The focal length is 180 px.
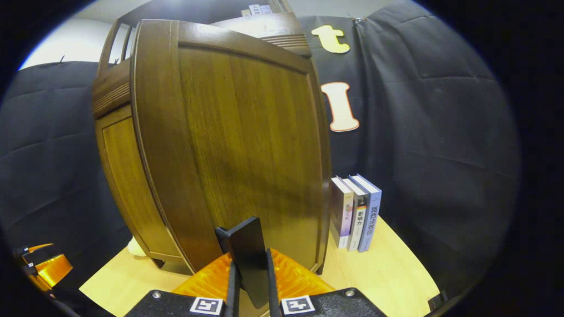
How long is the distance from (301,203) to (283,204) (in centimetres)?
3.7

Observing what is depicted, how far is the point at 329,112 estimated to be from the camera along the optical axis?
777mm

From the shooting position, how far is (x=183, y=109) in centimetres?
9.4

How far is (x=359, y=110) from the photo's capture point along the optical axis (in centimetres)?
78.5

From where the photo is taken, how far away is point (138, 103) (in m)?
0.069

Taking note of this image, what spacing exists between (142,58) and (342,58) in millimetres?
947

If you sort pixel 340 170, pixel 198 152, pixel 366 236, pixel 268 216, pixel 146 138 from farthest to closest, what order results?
1. pixel 340 170
2. pixel 366 236
3. pixel 268 216
4. pixel 198 152
5. pixel 146 138

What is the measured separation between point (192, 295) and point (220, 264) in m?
0.037

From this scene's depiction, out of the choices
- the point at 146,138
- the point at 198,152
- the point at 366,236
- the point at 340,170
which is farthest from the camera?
the point at 340,170

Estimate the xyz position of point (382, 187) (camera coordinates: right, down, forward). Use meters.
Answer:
(0.516, 0.148, 0.790)

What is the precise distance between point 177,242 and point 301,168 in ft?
0.505

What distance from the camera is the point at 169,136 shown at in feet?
0.286

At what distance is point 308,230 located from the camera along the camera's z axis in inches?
9.12

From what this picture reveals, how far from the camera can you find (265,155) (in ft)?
0.514

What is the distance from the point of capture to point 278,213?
17.4 cm

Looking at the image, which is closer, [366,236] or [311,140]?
[311,140]

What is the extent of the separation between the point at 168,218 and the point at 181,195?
0.059 feet

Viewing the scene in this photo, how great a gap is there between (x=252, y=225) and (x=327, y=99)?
2.561 feet

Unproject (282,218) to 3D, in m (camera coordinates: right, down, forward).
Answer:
(0.002, 0.071, 0.180)

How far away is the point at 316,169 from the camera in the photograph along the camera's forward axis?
0.232m

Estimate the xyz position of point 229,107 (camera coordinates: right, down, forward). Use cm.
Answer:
(-3.8, -4.4, 12.6)

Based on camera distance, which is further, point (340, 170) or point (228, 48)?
point (340, 170)

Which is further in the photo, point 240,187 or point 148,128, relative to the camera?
point 240,187
